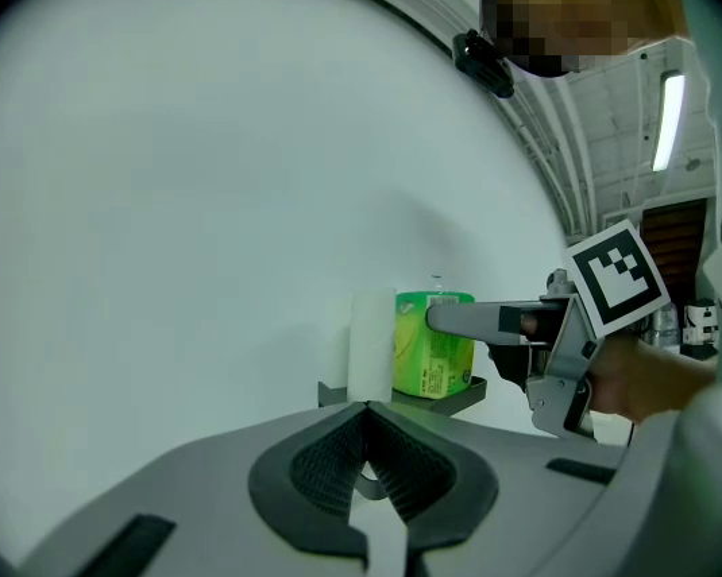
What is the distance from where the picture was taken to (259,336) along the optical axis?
0.167 m

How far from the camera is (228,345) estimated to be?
0.152 m

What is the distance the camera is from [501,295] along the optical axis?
42.9 cm

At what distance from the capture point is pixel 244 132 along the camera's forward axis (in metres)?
0.172

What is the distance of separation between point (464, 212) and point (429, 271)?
7.63 inches

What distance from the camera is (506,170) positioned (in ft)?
2.147

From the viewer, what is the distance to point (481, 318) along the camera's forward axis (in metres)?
0.144

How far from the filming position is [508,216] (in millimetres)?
541

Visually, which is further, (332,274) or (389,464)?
(332,274)

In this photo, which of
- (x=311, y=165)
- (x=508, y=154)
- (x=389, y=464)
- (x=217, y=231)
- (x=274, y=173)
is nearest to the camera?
(x=389, y=464)

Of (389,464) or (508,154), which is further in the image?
(508,154)

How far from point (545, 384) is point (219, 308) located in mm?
269

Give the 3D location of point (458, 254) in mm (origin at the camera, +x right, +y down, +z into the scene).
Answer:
(175, -63, 343)

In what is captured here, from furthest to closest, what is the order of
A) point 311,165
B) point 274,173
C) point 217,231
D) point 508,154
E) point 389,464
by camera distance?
point 508,154
point 311,165
point 274,173
point 217,231
point 389,464

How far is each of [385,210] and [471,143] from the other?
497 mm

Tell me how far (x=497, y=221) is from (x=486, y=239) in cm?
11.9

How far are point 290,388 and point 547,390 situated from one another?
8.60 inches

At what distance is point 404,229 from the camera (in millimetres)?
277

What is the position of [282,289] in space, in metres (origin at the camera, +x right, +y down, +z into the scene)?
(-0.073, 0.000, 0.183)

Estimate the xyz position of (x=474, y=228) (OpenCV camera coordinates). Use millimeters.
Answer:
(241, -131, 394)

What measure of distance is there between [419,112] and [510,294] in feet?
1.629

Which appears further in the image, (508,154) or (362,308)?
(508,154)

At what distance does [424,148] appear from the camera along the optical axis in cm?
33.9
